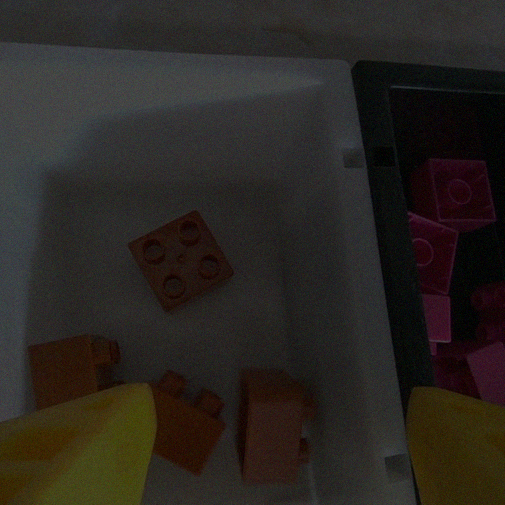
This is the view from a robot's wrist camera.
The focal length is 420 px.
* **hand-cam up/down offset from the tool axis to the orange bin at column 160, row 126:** Up: 5cm.
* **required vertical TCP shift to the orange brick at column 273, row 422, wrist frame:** Down: 5cm.
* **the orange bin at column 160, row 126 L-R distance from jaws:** Left: 4cm.
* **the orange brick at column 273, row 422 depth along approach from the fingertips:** 4cm.
